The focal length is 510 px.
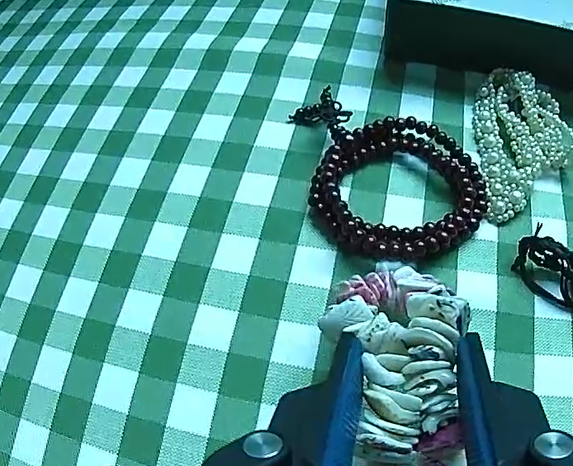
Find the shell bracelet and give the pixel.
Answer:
(404, 394)

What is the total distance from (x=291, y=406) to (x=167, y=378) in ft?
0.269

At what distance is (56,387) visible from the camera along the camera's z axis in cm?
16.4

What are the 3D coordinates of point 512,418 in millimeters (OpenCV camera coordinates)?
(39, 33, 80)

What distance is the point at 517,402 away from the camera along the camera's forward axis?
0.084 meters

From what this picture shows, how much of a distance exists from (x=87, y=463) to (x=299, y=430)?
10.2cm

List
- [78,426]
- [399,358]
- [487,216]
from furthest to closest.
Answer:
1. [487,216]
2. [78,426]
3. [399,358]

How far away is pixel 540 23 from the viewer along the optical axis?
0.637 feet

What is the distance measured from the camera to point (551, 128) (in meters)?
0.199

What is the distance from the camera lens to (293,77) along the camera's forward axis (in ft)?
0.771

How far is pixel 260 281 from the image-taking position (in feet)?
0.587

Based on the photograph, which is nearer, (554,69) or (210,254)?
(210,254)

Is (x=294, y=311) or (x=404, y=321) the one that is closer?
(x=404, y=321)

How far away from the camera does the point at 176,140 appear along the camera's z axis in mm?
220

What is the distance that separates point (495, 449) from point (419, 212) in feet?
0.407

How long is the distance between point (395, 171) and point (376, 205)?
0.019m

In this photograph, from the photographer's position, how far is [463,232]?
176 mm

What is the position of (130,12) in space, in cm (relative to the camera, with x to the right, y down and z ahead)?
(-10.2, -13.1, 28.2)
